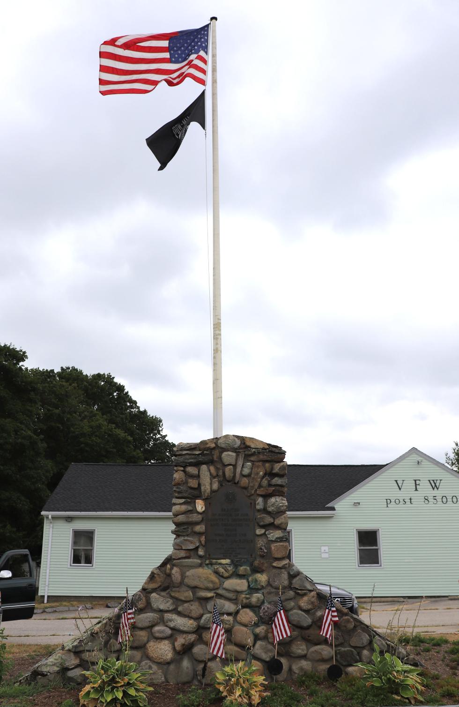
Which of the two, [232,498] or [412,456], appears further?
[412,456]

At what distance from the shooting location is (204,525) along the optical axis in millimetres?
8250

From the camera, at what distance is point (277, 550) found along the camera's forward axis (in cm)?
809

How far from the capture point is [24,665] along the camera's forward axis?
8.84m

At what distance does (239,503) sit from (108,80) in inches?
279

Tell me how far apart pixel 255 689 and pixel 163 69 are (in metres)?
9.17

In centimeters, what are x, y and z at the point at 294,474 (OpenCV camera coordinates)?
(246, 454, 2409)

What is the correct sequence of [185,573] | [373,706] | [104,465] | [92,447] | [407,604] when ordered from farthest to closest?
[92,447]
[104,465]
[407,604]
[185,573]
[373,706]

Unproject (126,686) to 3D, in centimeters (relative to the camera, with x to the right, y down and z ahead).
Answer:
(-111, 359, 691)

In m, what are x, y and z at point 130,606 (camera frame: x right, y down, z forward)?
(-1.22, 3.11, 7.88)

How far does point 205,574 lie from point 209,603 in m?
0.34

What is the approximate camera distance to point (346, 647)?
25.6ft

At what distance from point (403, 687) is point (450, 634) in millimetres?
4793

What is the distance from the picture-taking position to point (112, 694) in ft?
22.2

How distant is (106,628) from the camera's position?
7805mm

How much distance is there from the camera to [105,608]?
18.7 m

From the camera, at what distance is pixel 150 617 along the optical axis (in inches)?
311

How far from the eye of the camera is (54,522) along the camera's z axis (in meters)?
20.8

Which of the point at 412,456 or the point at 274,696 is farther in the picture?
the point at 412,456

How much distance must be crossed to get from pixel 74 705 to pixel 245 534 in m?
2.71

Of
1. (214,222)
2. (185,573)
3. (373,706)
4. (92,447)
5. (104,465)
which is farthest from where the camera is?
(92,447)

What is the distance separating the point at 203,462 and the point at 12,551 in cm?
664
